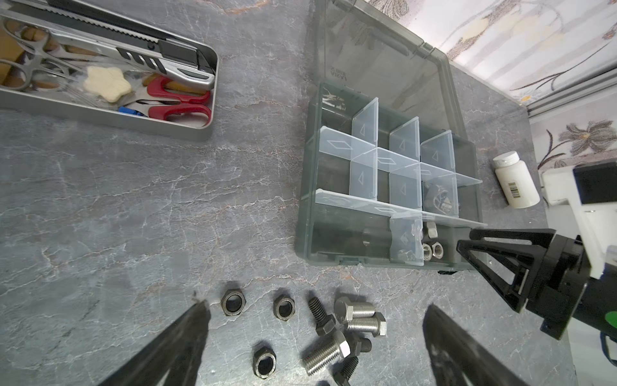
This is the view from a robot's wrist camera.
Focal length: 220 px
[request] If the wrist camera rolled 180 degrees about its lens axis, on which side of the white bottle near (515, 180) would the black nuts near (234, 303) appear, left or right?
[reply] Right
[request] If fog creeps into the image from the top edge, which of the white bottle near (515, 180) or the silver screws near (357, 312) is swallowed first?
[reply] The white bottle
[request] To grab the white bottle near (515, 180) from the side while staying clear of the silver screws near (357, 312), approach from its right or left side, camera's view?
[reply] Right
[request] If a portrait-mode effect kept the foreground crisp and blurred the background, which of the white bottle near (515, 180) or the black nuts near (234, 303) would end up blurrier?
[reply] The white bottle
